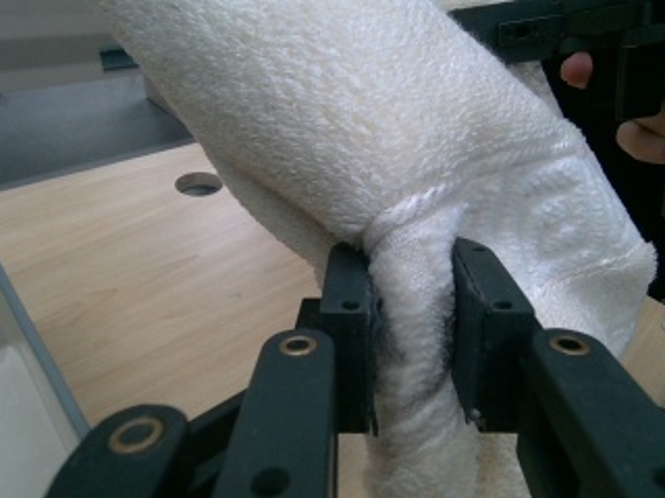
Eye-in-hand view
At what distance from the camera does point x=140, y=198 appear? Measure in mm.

It's 469 mm away.

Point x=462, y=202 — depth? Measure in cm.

The depth is 10.5 cm.

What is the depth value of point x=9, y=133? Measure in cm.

That's 164.1 cm.

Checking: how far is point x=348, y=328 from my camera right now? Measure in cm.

Around 7.6 cm.

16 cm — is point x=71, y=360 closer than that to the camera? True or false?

False.

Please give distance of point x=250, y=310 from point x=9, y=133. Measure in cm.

Estimated: 171.7 cm.

